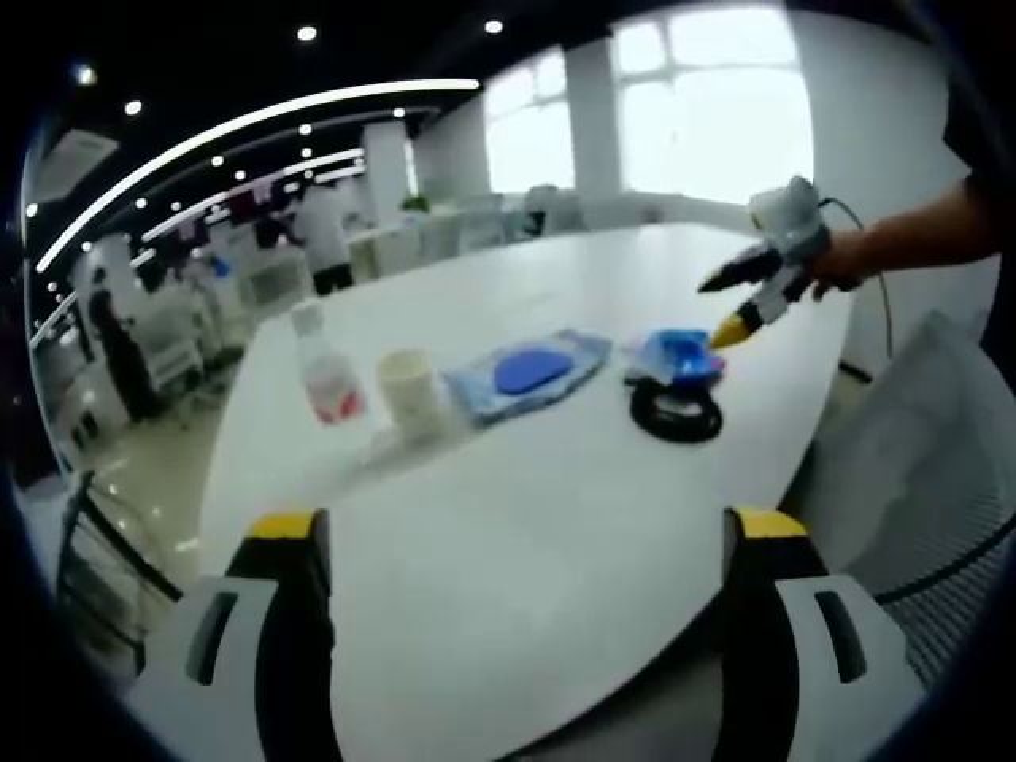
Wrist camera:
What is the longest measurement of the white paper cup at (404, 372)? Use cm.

~10.0 cm

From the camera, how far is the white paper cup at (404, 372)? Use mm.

~326 mm

